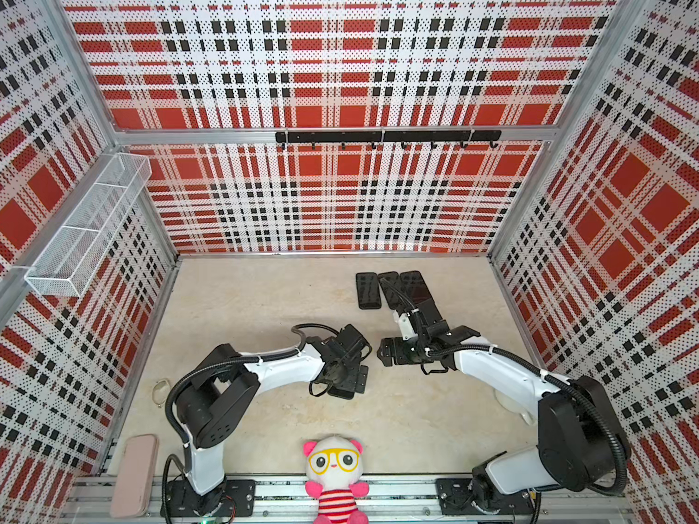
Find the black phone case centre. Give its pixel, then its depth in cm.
(368, 283), 113.1 cm
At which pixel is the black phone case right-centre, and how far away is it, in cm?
(393, 287), 112.1 cm
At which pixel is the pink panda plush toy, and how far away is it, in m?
(335, 463), 0.722 m
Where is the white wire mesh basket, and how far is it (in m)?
(65, 267), 0.693 m
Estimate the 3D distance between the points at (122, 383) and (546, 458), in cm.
101.2
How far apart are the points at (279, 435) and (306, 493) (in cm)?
16.3
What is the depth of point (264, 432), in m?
0.854
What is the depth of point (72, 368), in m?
0.776
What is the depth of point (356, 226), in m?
1.218
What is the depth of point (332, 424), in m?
0.853
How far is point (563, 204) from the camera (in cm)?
92.8
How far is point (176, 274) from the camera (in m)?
1.188
